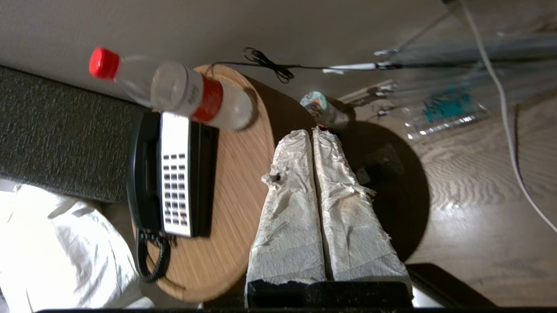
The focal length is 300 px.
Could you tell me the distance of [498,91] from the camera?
634 millimetres

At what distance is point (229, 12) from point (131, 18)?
0.17m

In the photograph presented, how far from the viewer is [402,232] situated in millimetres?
851

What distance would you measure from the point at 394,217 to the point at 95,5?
0.86 metres

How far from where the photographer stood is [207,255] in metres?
0.48

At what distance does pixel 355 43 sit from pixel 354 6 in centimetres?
12.4

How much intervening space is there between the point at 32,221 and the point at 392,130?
96.7 cm

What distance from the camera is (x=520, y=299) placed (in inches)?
26.79

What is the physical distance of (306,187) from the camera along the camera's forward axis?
0.281 ft

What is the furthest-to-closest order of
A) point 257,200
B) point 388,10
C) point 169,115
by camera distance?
point 388,10, point 169,115, point 257,200

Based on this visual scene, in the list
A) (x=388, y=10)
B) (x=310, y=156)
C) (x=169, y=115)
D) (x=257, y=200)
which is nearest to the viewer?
(x=310, y=156)

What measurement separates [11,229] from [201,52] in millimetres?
691

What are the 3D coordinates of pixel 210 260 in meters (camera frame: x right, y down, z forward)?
(-0.107, 0.163, 0.469)

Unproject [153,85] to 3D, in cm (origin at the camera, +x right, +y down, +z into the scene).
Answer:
(-14.2, -8.1, 34.1)

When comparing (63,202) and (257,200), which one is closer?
(257,200)

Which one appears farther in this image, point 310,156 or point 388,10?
point 388,10

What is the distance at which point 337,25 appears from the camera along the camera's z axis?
1.950 ft

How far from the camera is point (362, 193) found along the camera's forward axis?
0.09 meters

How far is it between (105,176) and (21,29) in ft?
1.08

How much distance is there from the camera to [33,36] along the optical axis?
55.2cm

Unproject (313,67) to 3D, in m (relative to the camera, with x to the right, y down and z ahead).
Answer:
(0.088, -0.223, 0.747)

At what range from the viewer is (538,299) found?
0.66 metres

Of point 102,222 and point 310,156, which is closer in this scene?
point 310,156
